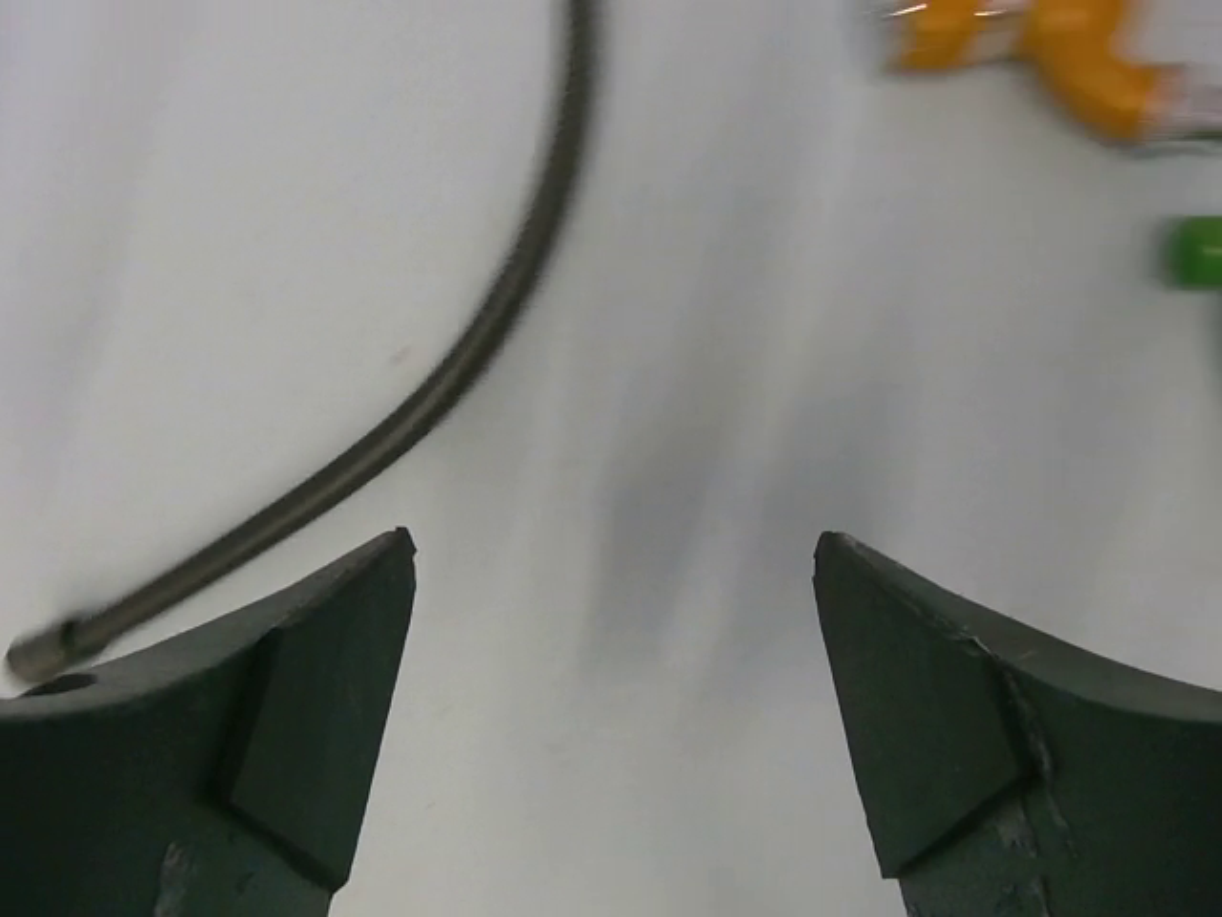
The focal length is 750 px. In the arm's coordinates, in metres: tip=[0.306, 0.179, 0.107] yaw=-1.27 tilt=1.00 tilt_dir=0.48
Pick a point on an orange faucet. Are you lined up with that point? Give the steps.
Orange faucet: pixel (1041, 39)
Spot straight below the gripper: (696, 541)
Offset right in the picture ≈ 0.101 m
Offset up in the picture ≈ 0.138 m
Picture right, in the arm's axes = (cos(yaw), sin(yaw)) = (cos(-1.27), sin(-1.27)) = (0.296, -0.955)
Picture up, in the arm's axes = (-sin(yaw), cos(yaw)) = (0.955, 0.296)
Move = offset right · picture right + offset up · picture up = 0.101 · (0.296, -0.955) + 0.138 · (0.955, 0.296) = (0.162, -0.056) m
New position = tip + move = (0.306, 0.179) + (0.162, -0.056) = (0.468, 0.123) m
Length of the move = √(0.162² + (-0.056)²) = 0.171 m
Lined up (within 0.02 m)? 0.171 ≥ 0.02, so no
